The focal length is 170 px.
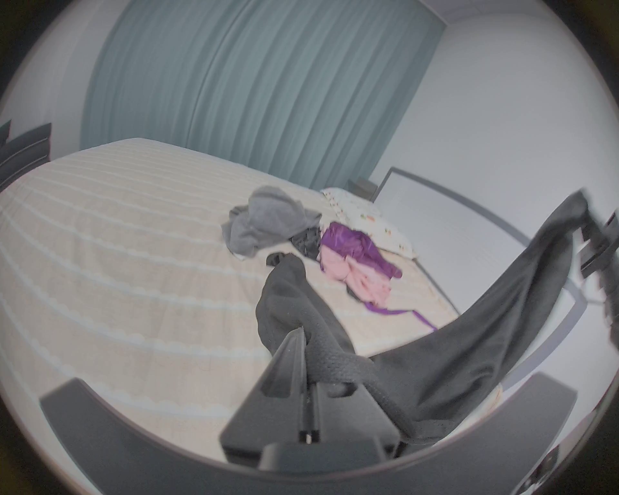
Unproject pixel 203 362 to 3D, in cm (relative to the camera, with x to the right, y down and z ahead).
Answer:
(-13.5, 14.7, 16.4)

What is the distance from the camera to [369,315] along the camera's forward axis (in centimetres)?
37.4

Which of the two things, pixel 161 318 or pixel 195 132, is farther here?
pixel 195 132

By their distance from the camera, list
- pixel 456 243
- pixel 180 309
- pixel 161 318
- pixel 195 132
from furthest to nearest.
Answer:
pixel 195 132, pixel 456 243, pixel 180 309, pixel 161 318

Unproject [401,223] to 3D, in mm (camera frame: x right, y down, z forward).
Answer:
(603, -154, 995)

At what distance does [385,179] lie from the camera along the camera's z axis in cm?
123.8

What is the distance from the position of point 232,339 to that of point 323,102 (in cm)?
161.6

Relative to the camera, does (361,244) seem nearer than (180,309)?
No

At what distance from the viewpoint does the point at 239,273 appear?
1.021ft

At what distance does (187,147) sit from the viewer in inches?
44.08

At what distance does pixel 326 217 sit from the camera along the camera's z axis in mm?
816

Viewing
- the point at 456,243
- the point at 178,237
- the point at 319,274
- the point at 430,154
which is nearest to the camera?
the point at 178,237

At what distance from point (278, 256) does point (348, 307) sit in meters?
0.202

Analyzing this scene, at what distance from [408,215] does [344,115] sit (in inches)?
40.27

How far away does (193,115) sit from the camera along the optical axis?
0.979m

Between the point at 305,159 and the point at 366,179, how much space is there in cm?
64.7

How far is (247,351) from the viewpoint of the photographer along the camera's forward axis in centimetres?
20.5

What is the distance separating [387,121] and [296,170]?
3.255 ft

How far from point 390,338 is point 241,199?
62.5 cm

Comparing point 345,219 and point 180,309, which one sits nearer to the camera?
point 180,309

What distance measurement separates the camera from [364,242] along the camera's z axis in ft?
1.452

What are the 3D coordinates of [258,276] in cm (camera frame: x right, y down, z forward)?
(-10.2, 6.0, 32.8)

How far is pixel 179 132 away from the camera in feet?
3.370
